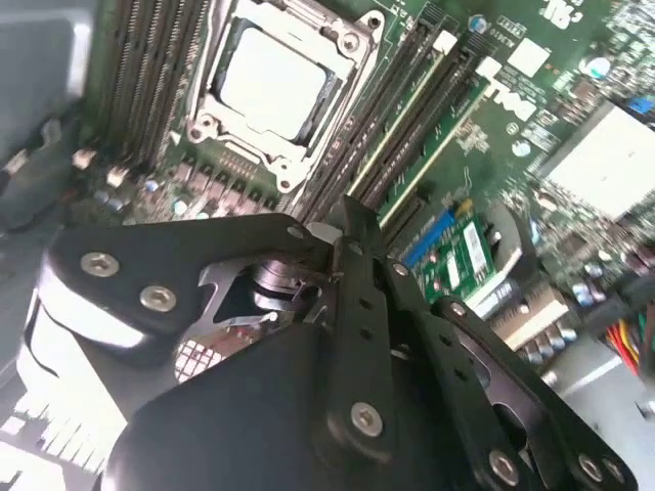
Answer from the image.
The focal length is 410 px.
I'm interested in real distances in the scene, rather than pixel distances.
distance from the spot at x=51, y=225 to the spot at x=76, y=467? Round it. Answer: Best guess: 15 centimetres.
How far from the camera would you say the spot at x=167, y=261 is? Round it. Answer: Somewhere near 8 centimetres.
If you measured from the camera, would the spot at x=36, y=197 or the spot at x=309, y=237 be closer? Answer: The nearer one is the spot at x=309, y=237.
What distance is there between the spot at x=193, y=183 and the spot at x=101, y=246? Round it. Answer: 16 centimetres
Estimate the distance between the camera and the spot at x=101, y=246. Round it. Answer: That's 8 centimetres.
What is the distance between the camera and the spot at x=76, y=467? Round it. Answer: Somewhere near 18 centimetres.
